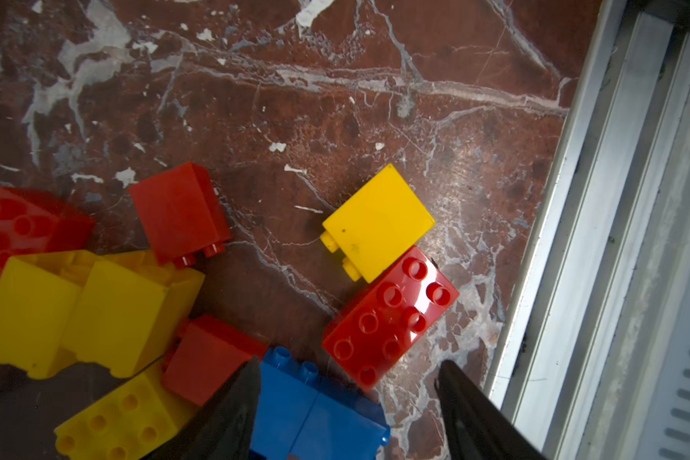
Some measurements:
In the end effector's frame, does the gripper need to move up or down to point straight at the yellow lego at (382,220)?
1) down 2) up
2)
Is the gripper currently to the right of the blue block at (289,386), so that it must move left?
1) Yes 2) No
1)
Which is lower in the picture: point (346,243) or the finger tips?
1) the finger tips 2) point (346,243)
1)
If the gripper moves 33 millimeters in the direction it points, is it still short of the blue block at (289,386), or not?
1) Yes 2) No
2)
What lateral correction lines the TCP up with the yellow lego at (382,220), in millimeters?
Right: 16 millimeters.
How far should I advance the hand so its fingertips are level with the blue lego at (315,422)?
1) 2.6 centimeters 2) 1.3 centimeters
2)
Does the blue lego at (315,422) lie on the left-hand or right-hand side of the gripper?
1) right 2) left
2)
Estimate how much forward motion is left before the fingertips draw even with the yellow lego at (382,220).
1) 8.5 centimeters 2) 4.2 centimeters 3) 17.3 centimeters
2)
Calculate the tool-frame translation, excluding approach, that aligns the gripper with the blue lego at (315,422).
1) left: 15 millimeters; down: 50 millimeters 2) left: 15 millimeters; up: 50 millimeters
1)
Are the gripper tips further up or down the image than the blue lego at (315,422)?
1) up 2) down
1)
